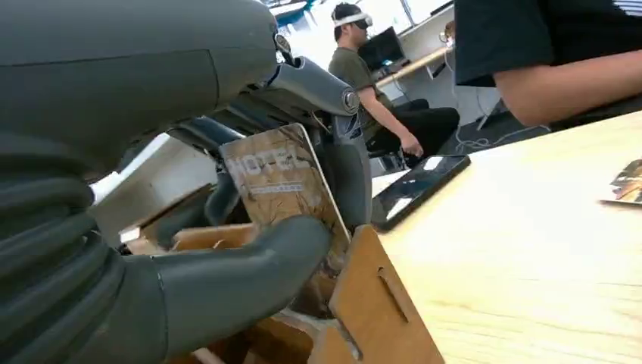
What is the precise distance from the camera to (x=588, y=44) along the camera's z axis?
45.2 centimetres

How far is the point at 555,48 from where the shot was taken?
0.475m
